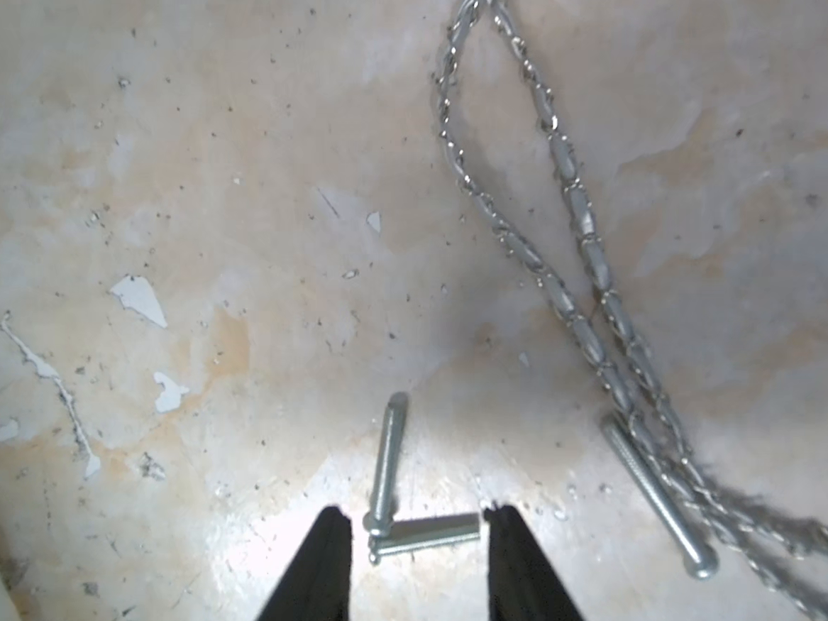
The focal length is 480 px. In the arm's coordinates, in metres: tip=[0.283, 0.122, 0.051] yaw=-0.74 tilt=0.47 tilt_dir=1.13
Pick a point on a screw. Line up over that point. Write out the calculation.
Screw: pixel (391, 441)
Going straight down, the gripper lands at: (414, 454)
Gap right in the picture ≈ -0.007 m
Gap up in the picture ≈ 0.003 m
Picture right, in the arm's axes = (cos(yaw), sin(yaw)) = (cos(-0.74), sin(-0.74)) = (0.738, -0.674)
Picture up, in the arm's axes = (-sin(yaw), cos(yaw)) = (0.674, 0.738)
Move = gap right × picture right + gap up × picture up = -0.007 × (0.738, -0.674) + 0.003 × (0.674, 0.738) = (-0.003, 0.007) m
Goal = tip + move = (0.283, 0.122) + (-0.003, 0.007) = (0.280, 0.129) m
Distance to move = √((-0.003)² + 0.007²) = 0.008 m
Already lined up (within 0.02 m)? 0.008 < 0.02, so yes
